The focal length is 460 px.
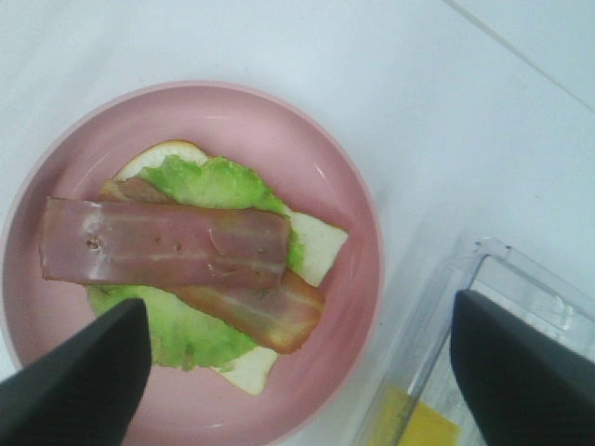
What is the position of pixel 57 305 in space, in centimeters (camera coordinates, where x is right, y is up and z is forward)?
(-12.4, -5.1, 24.2)

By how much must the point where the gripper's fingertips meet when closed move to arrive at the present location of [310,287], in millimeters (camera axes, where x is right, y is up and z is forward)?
(7, -15, 139)

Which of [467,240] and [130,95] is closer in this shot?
[130,95]

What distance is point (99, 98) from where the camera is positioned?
27.4 cm

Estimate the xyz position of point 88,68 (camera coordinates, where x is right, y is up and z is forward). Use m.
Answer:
(-0.121, 0.080, 0.273)

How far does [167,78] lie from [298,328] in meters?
0.17

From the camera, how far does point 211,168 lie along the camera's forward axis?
25.6 centimetres

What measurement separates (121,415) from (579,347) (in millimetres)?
345

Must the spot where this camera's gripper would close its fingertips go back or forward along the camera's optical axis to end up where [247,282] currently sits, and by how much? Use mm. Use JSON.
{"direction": "forward", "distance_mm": 130}

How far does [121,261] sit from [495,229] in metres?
0.25

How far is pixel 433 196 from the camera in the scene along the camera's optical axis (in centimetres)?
32.1

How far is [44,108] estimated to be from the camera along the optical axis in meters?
0.27

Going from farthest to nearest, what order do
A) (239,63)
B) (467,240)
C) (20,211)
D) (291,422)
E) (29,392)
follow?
(467,240) > (239,63) > (291,422) > (20,211) > (29,392)

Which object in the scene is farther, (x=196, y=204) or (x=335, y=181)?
(x=335, y=181)

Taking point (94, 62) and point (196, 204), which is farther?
point (94, 62)

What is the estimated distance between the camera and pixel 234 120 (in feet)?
0.89

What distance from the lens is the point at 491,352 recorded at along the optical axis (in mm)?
102

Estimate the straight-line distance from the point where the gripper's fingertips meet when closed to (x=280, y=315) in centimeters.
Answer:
13.7

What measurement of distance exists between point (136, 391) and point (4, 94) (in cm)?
22.1

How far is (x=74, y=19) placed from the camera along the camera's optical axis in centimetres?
27.0

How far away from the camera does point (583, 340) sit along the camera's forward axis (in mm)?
339

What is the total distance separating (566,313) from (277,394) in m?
0.21

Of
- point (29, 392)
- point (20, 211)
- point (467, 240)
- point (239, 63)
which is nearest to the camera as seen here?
point (29, 392)

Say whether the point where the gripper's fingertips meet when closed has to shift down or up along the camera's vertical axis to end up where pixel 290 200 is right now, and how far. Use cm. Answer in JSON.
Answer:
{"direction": "up", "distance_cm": 3.4}

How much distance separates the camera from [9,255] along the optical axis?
8.81 inches

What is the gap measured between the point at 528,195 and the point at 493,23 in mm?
127

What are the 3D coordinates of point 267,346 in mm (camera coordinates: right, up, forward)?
(-16, -76, 253)
